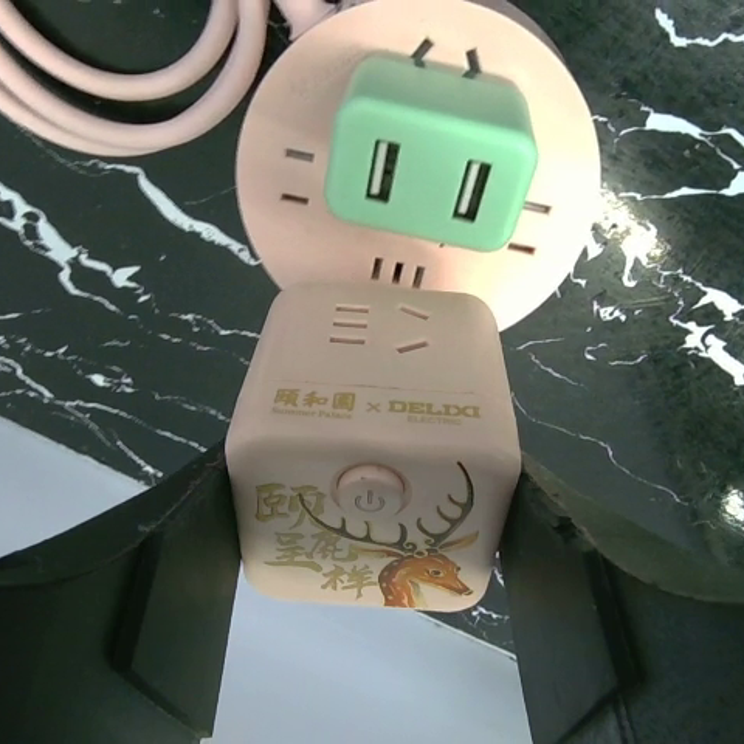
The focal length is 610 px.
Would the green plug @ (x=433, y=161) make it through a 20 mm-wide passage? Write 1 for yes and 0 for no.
0

